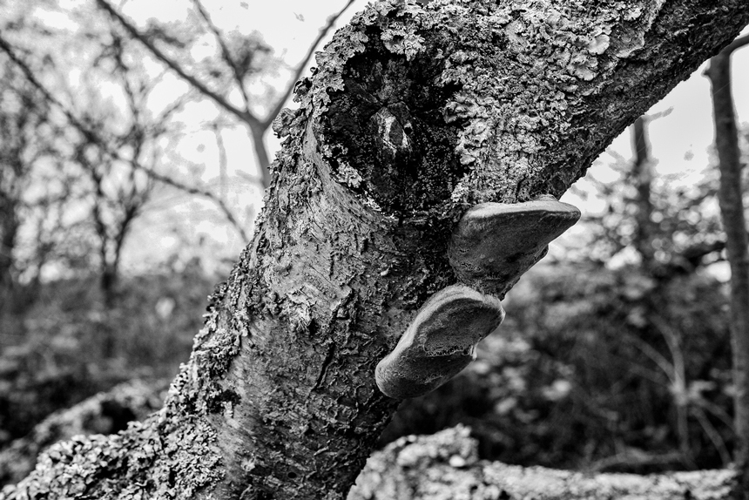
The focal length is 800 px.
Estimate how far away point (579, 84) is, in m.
0.594
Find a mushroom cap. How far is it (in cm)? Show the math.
Pixel: (505, 239)
Edge pixels: (455, 269), (571, 205)
Size in the image = √((571 − 455)² + (269 − 205)²) = 132 px
Actual size ≈ 9.5 cm
Depth = focal length × actual size ÷ size in the image = 800 × 9.5 ÷ 132 = 57.6 cm
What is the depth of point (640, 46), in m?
0.592
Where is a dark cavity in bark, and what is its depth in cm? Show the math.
Pixel: (395, 129)
Edge pixels: (369, 31), (418, 212)
Size in the image = √((418 − 369)² + (212 − 31)²) = 188 px
Actual size ≈ 13.5 cm
Depth = focal length × actual size ÷ size in the image = 800 × 13.5 ÷ 188 = 57.4 cm
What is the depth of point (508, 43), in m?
0.596
